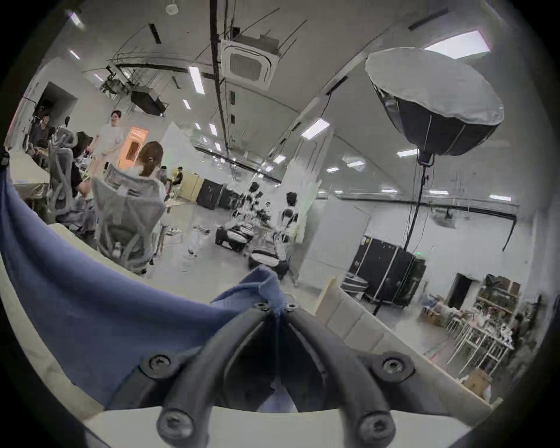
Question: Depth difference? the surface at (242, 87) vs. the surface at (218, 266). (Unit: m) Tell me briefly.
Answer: It's 2.36 m farther away.

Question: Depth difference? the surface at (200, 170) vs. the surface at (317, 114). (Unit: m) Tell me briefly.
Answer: It's 2.06 m farther away.

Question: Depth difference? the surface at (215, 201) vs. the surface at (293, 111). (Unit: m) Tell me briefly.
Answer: It's 1.78 m farther away.

